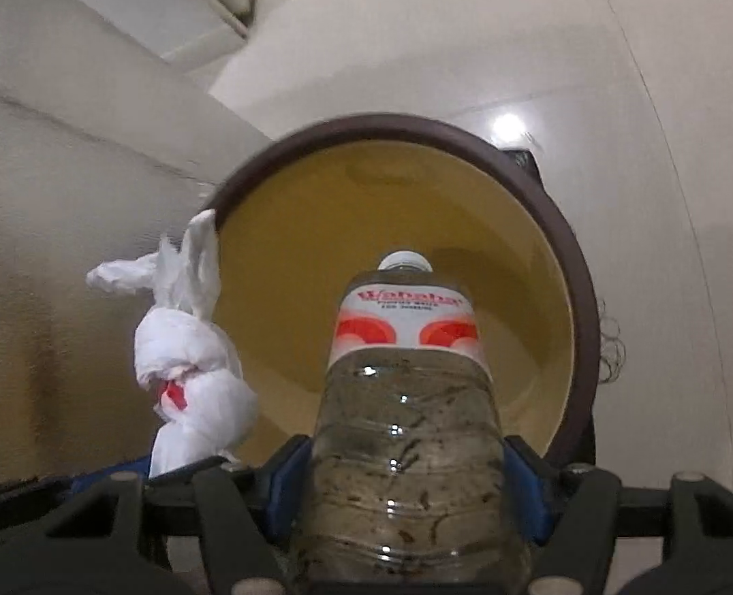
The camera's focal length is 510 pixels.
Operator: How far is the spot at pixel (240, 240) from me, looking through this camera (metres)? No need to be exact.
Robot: 0.32 m
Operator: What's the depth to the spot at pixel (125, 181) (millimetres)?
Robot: 392 mm
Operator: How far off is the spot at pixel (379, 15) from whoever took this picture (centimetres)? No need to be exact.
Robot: 86 cm
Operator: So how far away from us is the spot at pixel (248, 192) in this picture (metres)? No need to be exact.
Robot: 0.30 m
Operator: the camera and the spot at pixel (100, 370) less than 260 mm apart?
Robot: Nope
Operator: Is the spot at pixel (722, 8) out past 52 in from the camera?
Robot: Nope
